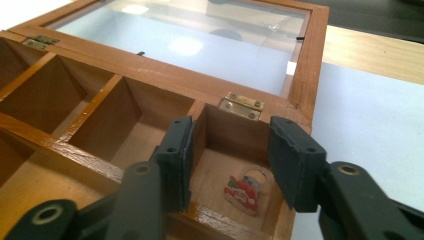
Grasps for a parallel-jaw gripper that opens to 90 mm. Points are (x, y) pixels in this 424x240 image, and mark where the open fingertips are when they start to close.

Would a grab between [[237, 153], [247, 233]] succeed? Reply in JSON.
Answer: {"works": false, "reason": "blocked"}

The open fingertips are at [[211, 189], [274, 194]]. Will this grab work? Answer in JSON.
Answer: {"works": true}

